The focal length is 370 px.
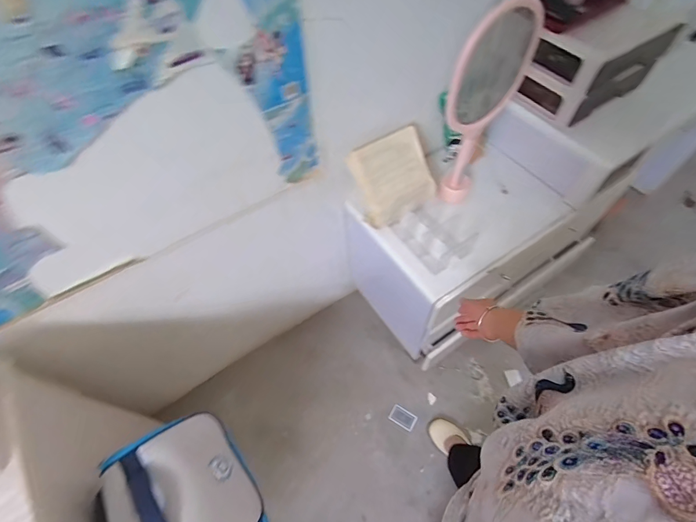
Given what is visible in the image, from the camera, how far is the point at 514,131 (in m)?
1.047

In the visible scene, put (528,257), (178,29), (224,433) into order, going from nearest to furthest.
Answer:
(178,29), (224,433), (528,257)

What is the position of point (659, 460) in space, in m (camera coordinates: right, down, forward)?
(0.174, 0.112, 0.207)

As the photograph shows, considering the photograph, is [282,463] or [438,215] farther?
[282,463]

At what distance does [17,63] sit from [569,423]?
722 mm

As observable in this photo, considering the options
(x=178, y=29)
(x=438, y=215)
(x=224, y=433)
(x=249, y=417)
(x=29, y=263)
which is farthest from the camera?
(x=249, y=417)

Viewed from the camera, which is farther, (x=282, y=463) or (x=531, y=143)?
(x=282, y=463)

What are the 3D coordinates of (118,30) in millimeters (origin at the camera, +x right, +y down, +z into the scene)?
(-311, -312, 501)

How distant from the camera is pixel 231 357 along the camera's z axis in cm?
135.4

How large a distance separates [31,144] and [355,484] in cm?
120.5

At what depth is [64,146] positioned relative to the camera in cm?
55.9

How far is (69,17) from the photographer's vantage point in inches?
18.34

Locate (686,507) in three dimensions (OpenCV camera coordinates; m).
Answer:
(0.172, 0.125, 0.188)

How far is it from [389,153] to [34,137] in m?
0.669

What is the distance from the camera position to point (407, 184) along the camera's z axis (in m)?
0.949

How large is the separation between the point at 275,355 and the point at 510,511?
1.187 metres

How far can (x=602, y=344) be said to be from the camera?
33.9 centimetres

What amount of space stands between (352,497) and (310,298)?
2.148 feet

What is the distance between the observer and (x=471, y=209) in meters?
1.029

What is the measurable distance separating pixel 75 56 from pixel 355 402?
1.195 m

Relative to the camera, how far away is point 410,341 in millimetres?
1246

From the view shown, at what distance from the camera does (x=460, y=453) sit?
3.826 feet

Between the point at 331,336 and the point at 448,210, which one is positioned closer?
the point at 448,210
